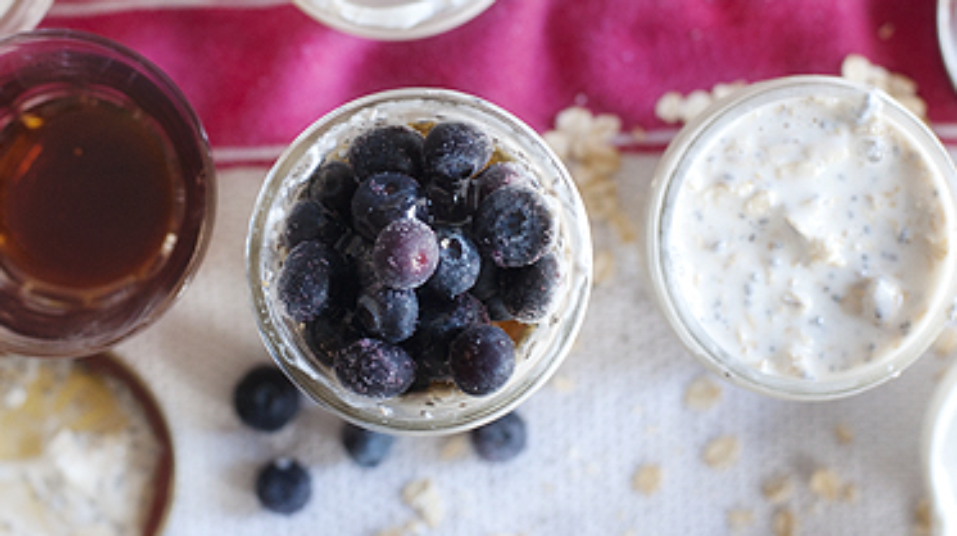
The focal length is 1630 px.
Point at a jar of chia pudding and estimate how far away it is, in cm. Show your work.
Location: (806, 237)
Edges: (660, 165), (953, 309)
Size in pixels = √((953 - 660)² + (309 - 165)²) = 326 px
Physical size ≈ 7.2 cm
Depth = focal length · physical size / size in pixels = 1630 · 7.2 / 326 = 36.0 cm
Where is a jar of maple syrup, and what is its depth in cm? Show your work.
Location: (52, 193)
Edges: (3, 347), (103, 39)
Size in pixels = √((103 - 3)² + (347 - 39)²) = 324 px
Physical size ≈ 7.5 cm
Depth = focal length · physical size / size in pixels = 1630 · 7.5 / 324 = 37.7 cm
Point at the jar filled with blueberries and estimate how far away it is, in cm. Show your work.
Location: (419, 262)
Edges: (393, 432), (445, 91)
Size in pixels = √((445 - 393)² + (432 - 91)²) = 345 px
Physical size ≈ 7.1 cm
Depth = focal length · physical size / size in pixels = 1630 · 7.1 / 345 = 33.5 cm
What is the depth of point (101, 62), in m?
0.37
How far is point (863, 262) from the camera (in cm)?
36.2
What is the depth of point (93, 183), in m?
0.38
